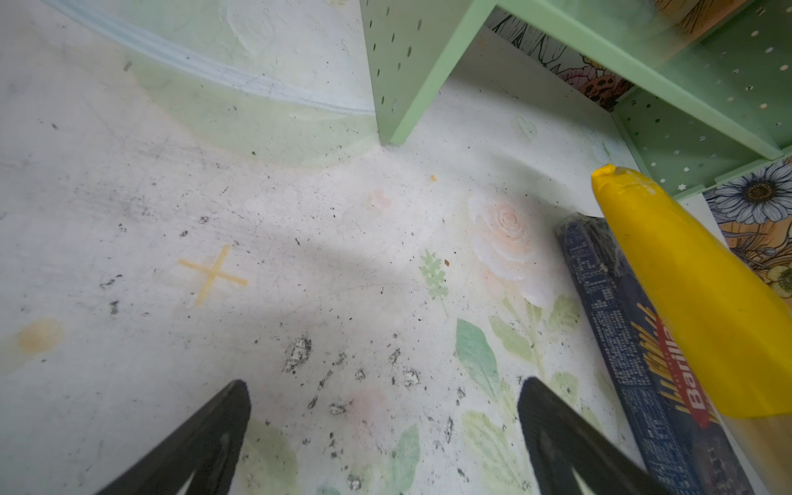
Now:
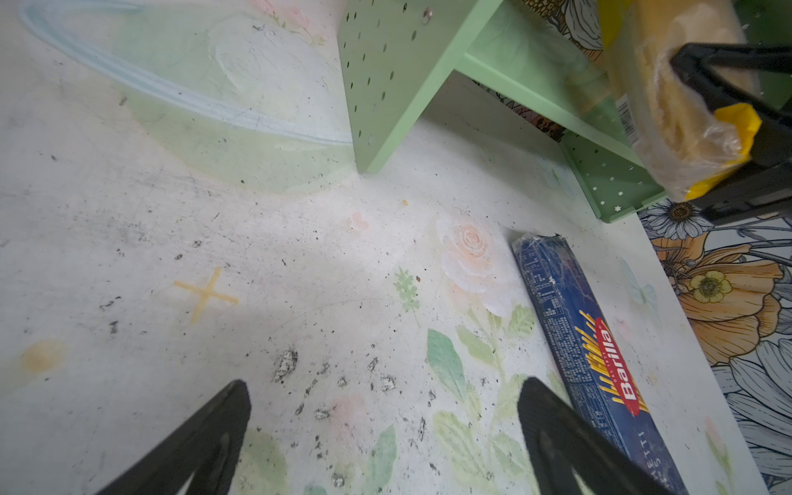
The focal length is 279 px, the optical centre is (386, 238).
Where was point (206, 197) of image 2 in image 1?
[214, 169]
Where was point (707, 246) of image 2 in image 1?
[790, 233]
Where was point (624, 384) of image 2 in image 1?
[691, 390]
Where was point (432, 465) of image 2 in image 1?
[460, 471]
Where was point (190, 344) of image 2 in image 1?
[195, 328]
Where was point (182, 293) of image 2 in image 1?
[187, 272]
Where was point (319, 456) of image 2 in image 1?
[334, 455]
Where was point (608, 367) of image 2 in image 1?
[671, 370]
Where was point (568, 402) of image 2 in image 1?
[619, 407]
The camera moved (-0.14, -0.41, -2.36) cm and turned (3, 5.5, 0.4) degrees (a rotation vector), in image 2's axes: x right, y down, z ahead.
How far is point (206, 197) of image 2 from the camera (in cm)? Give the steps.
Match in image 1: (214, 169)
Lens distortion: small
Corrected for the turn = (214, 169) rotated by (-3, -5.5, -0.4) degrees = (177, 182)
Disparity in x = 177 - 206 = -29 px
Pixels from centre = 177 - 386 = -209 px
Depth = (focal length * move right - pixels from centre * move ahead) / disparity = (279 * (-0.14) - (-209) * (-2.36)) / (-29) = (-39.06 - 493.24) / (-29) = -532.3 / (-29) = 18.4 cm
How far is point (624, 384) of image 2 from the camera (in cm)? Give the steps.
Match in image 1: (691, 390)
Lens distortion: small, but non-square pixels can throw off triangulation
Estimated depth ~ 26.3 cm
